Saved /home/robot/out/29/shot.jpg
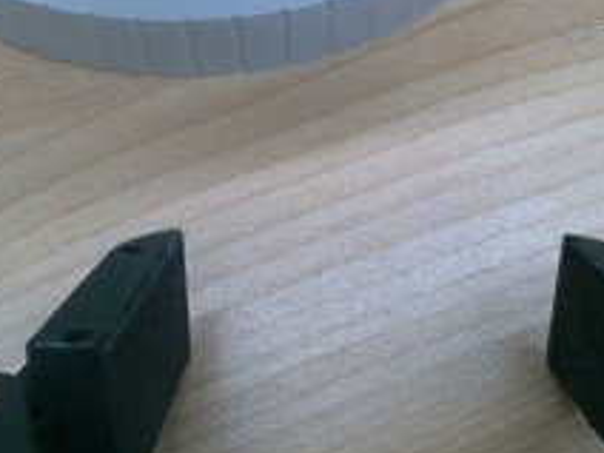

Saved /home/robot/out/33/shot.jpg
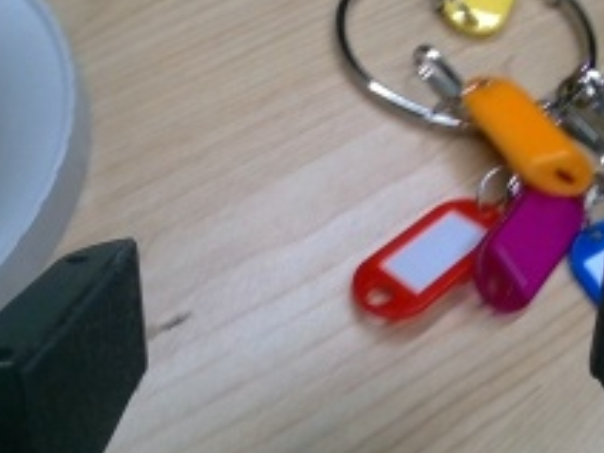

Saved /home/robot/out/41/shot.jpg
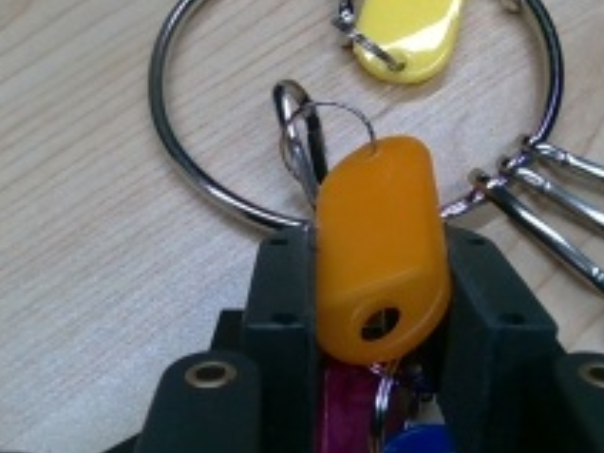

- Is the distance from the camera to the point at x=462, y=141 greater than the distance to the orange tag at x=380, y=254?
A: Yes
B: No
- A
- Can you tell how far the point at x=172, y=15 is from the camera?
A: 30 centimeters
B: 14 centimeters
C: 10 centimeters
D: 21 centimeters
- B
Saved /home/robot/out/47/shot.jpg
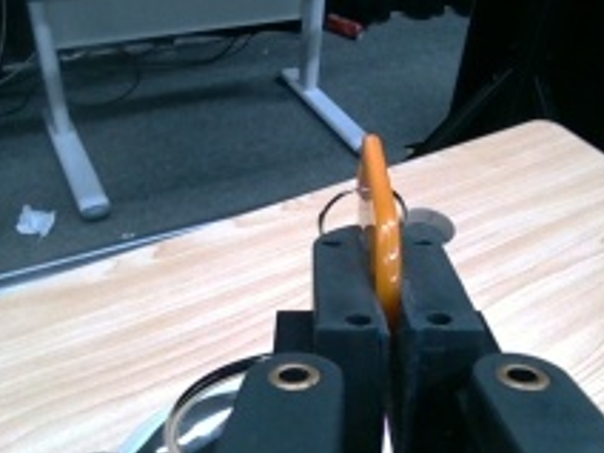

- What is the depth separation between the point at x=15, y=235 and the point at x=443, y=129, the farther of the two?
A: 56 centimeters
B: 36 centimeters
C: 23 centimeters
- C
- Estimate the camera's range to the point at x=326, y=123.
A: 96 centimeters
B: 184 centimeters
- B
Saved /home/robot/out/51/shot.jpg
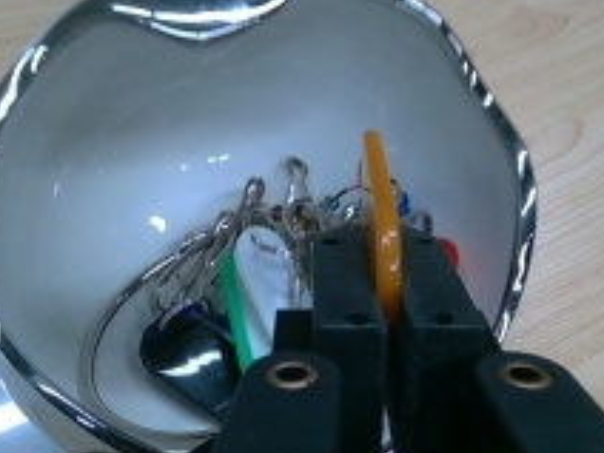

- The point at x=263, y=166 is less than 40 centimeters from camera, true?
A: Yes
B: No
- A
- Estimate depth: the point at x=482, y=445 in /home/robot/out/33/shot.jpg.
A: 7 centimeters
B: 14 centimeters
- B
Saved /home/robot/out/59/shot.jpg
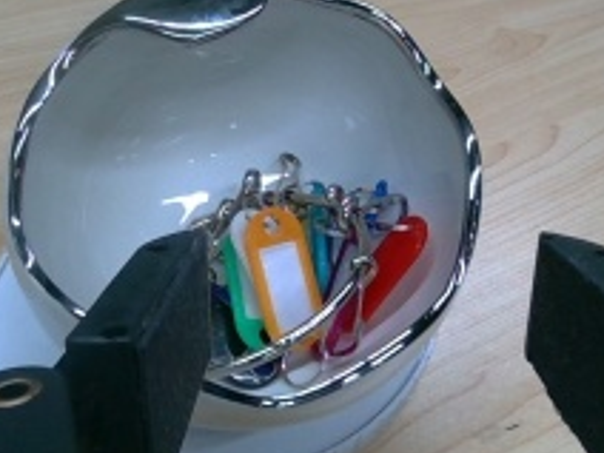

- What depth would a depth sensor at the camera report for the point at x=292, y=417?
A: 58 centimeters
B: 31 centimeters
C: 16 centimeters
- C
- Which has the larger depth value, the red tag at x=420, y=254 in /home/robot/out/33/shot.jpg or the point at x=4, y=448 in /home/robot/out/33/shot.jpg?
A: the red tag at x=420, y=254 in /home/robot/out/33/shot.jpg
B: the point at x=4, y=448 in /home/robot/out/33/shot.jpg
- A
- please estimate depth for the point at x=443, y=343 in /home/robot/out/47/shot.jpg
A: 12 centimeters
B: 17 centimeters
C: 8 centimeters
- C
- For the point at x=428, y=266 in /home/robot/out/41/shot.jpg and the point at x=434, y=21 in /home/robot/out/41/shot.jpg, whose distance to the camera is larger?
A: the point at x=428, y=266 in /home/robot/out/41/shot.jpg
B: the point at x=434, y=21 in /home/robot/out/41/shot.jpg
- B
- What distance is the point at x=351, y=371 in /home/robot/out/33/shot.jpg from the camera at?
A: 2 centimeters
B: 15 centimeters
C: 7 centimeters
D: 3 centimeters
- B
